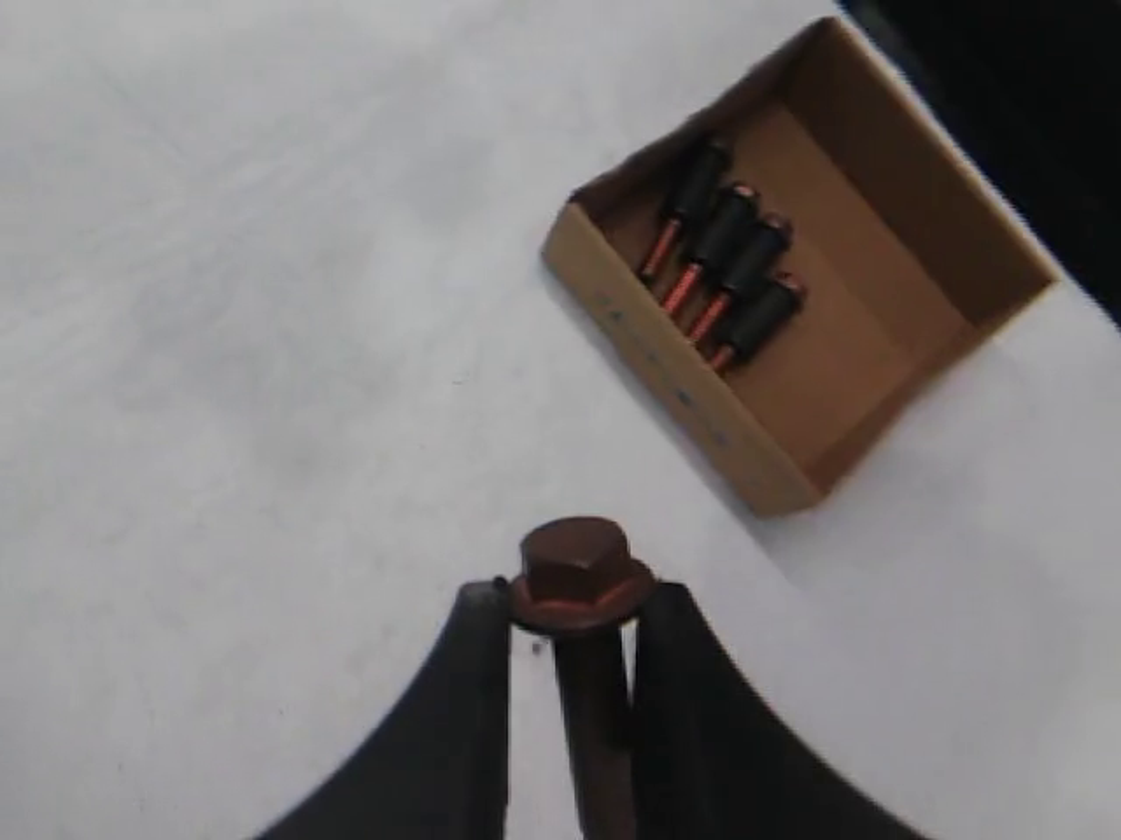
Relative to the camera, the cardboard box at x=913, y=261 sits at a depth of 15.4in.
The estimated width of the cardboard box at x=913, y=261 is 6.2in.
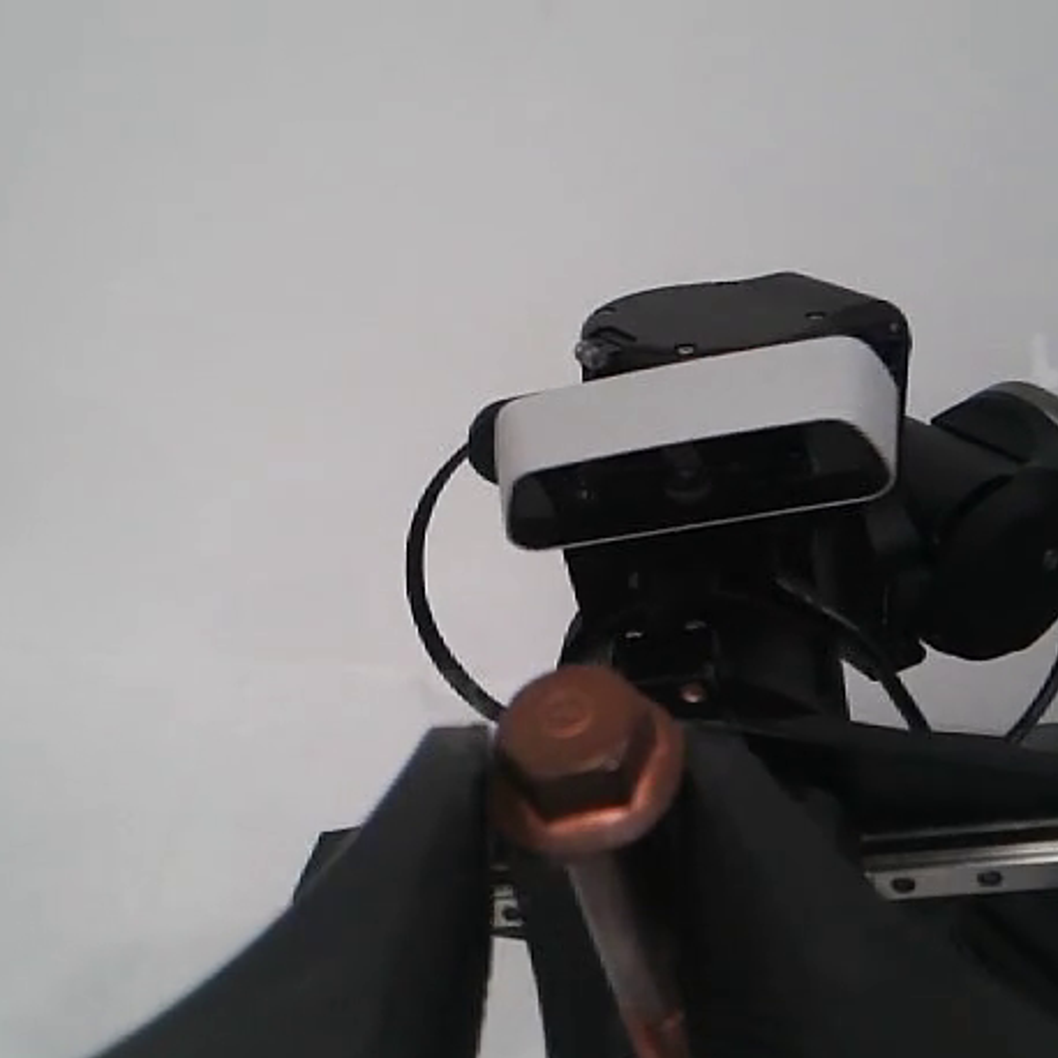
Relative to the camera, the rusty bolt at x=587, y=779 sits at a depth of 3.9in.
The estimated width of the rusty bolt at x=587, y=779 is 0.7in.
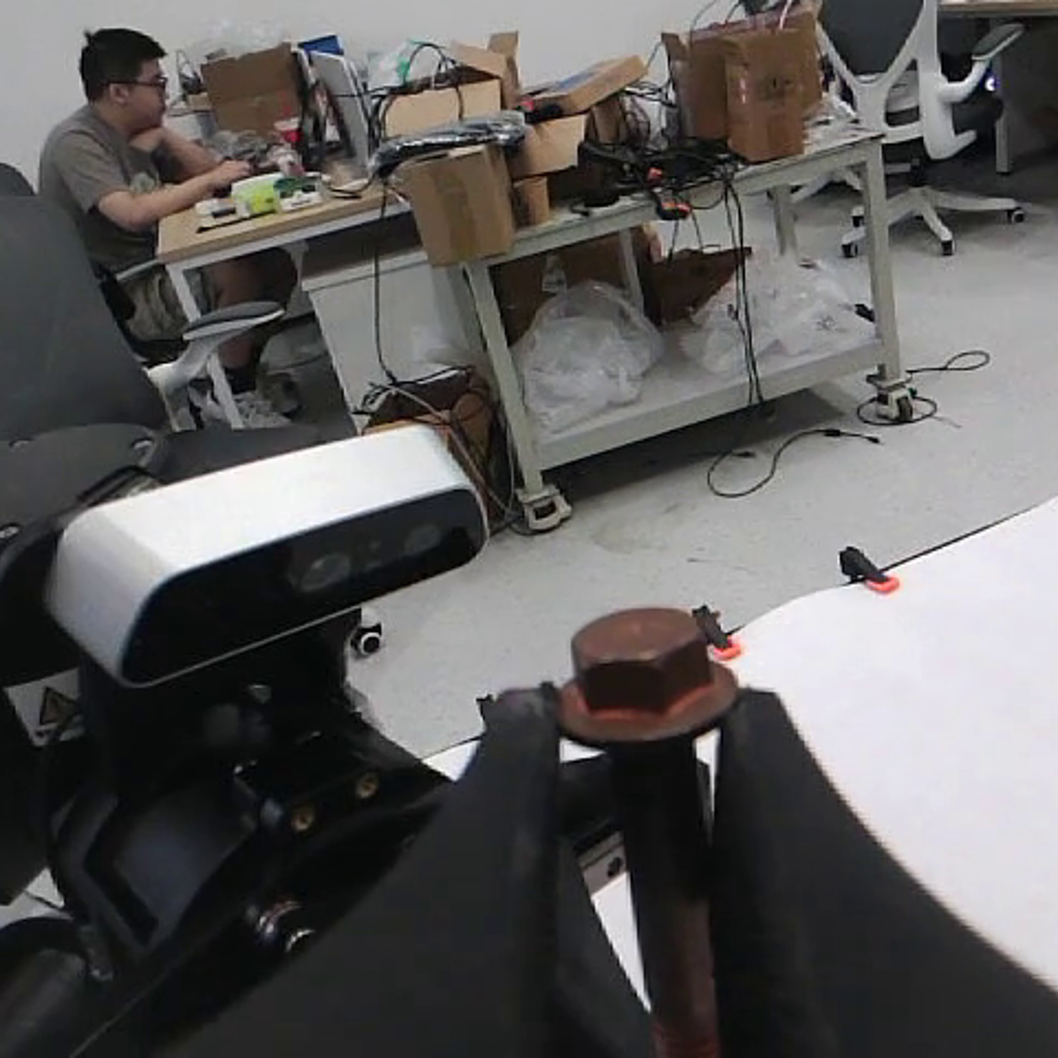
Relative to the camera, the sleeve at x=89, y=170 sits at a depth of 110.5in.
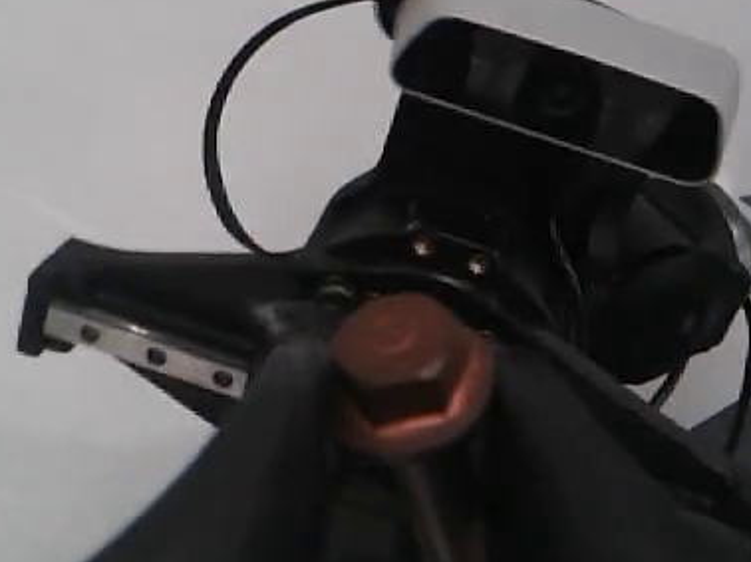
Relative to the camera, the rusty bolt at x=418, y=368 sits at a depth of 4.0in.
